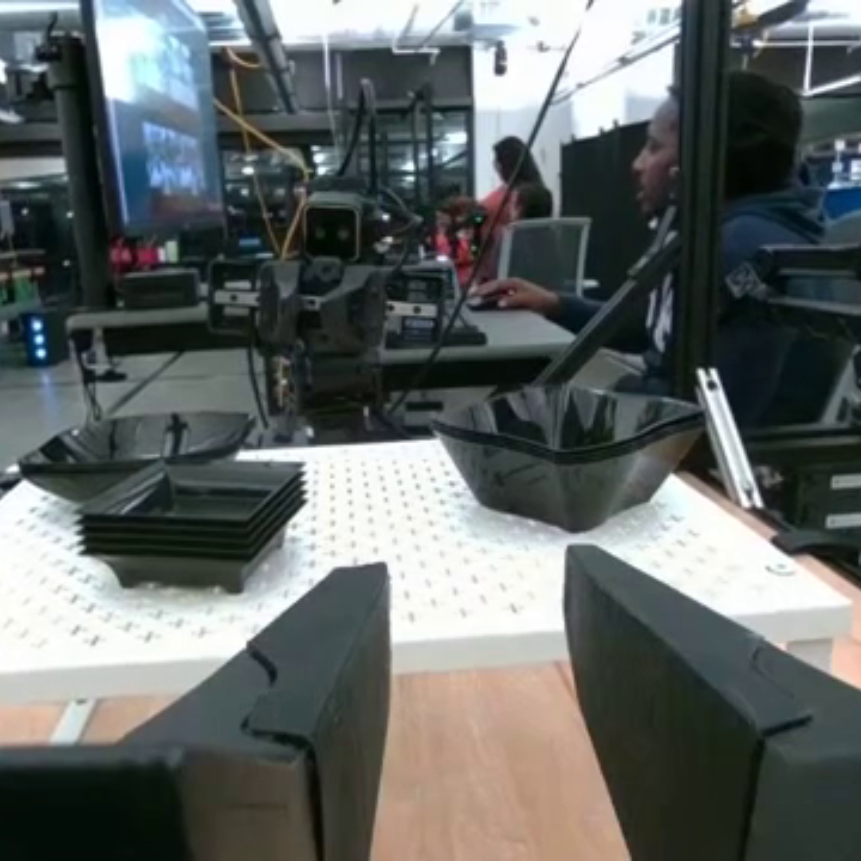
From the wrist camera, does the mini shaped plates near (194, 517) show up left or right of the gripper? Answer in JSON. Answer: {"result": "left"}
